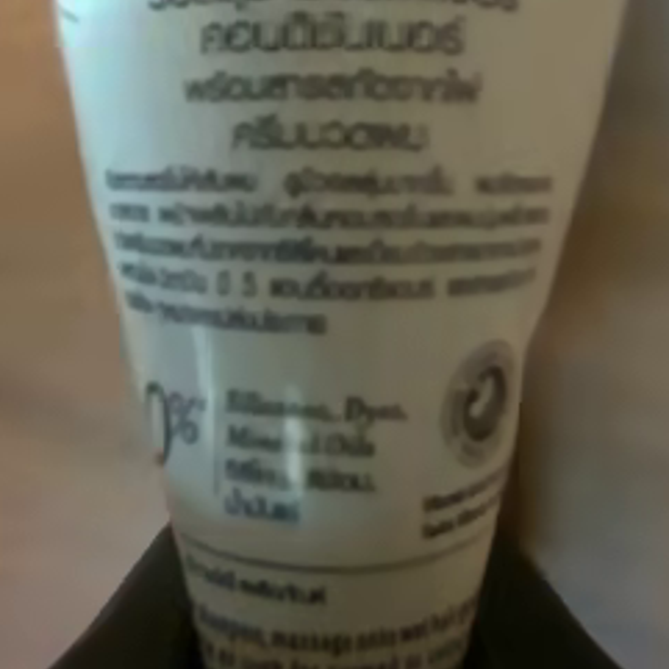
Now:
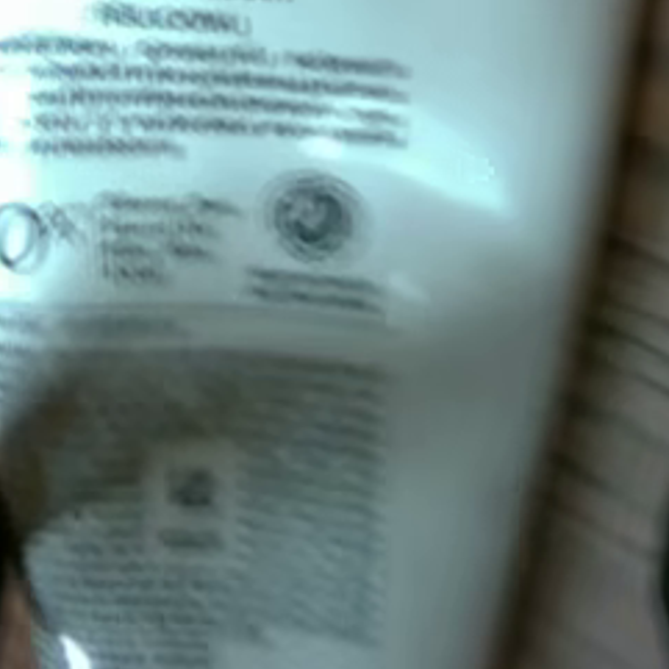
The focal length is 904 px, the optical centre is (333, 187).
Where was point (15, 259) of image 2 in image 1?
moved
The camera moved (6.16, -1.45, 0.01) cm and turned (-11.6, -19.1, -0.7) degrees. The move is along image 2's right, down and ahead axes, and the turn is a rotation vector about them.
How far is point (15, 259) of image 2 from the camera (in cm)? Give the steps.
Match in image 1: it moved, so can't triangulate
Depth ~ 7.9 cm
